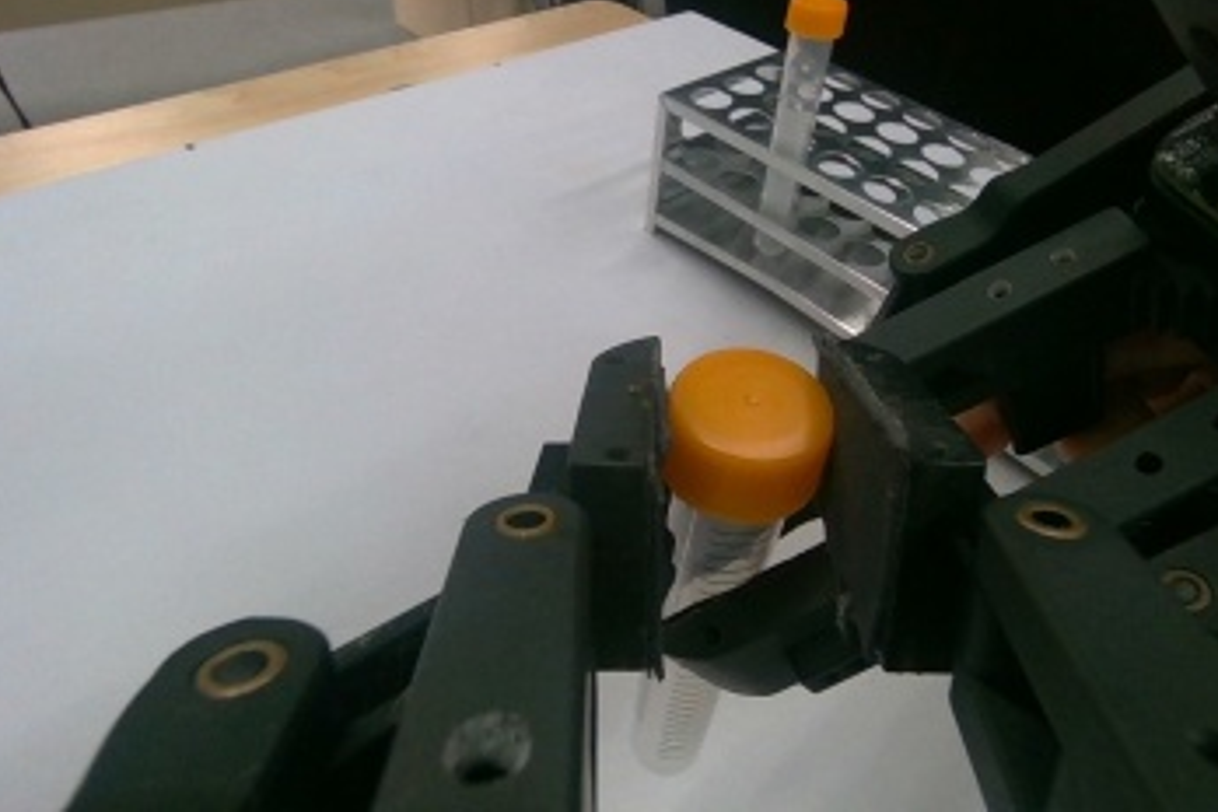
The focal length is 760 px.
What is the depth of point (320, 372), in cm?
29.5
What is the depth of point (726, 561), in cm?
10.2
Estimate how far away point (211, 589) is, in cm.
22.8
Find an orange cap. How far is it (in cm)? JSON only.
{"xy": [747, 400], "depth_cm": 9.6}
